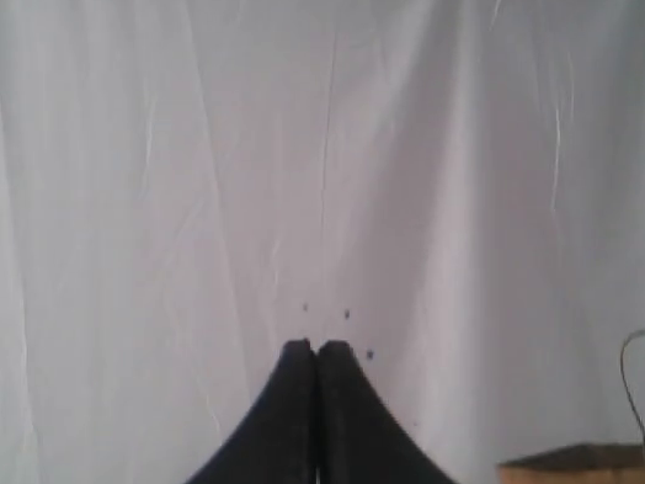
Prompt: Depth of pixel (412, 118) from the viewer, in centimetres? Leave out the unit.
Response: 68.5

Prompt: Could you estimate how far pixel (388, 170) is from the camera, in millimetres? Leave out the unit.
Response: 682

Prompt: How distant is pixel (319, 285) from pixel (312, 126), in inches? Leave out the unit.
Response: 7.1

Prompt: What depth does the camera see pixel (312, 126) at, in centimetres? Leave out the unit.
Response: 68.9

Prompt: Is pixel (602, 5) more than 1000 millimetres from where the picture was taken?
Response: no

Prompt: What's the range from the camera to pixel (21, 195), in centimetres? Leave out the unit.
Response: 69.4

